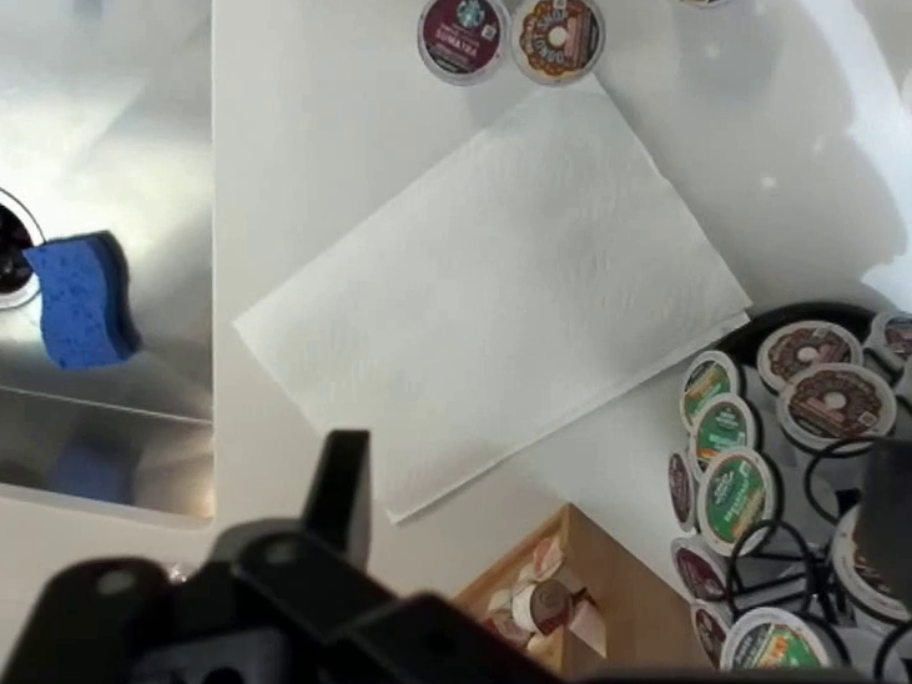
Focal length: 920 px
Check the length of the blue sponge. Measure in centimetres. Answer in a sentence.

Measured along its longest side, the blue sponge is about 11.7cm.

What gripper opening do I need for the blue sponge, in centimetres? Answer in a sentence.

For the blue sponge, the width is 7.7cm.

What's the camera's distance to the blue sponge, in centimetres? Answer in a sentence.

The distance between the camera and the blue sponge comes out to 81.7cm.

